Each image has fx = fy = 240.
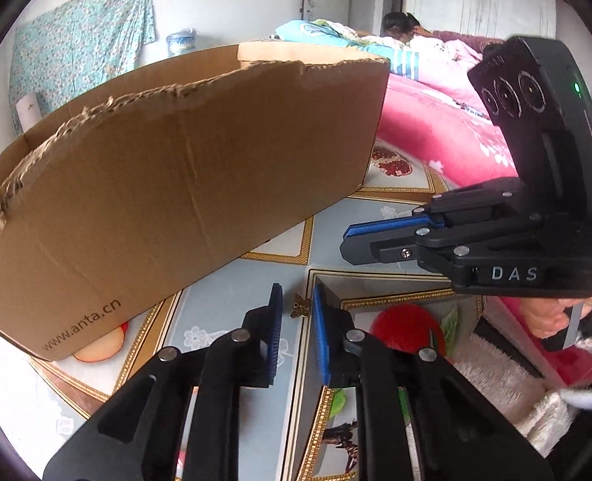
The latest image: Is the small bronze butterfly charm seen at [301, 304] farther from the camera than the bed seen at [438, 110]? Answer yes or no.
no
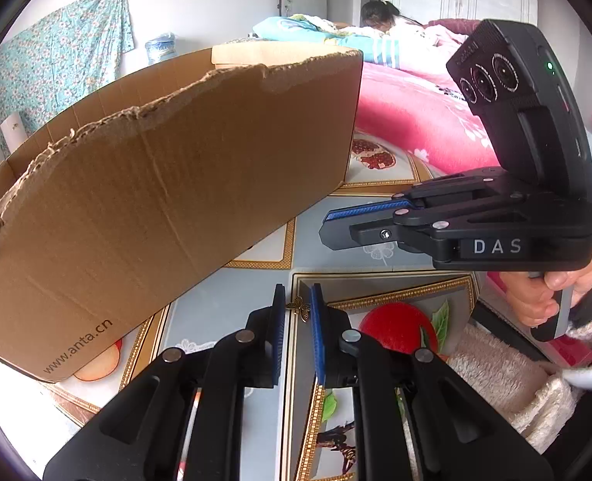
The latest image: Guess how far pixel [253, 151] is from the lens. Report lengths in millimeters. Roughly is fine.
109 mm
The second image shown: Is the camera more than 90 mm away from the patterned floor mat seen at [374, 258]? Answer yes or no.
yes
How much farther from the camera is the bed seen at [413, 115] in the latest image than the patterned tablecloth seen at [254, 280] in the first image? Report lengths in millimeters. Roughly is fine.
132 mm
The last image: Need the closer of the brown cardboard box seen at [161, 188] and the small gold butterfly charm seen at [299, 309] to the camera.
the brown cardboard box
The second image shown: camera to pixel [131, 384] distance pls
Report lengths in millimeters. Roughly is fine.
50 mm
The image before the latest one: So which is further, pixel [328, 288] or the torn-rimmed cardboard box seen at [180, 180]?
pixel [328, 288]
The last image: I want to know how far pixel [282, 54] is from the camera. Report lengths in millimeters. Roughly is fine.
156 mm
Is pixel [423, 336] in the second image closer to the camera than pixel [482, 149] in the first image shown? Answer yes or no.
yes
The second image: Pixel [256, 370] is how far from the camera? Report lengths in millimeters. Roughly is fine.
68 mm
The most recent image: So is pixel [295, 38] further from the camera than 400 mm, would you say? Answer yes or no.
yes
